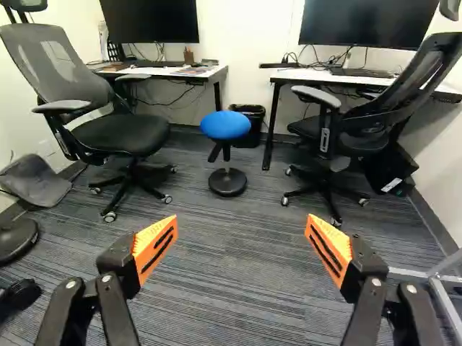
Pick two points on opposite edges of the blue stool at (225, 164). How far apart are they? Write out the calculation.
Physical size ~ 61.2 cm
Endpoints: (225, 110), (225, 196)
Size in pixels = 196 - 110 = 86 px
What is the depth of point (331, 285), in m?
0.89
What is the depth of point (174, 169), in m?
1.58
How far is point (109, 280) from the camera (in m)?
0.10
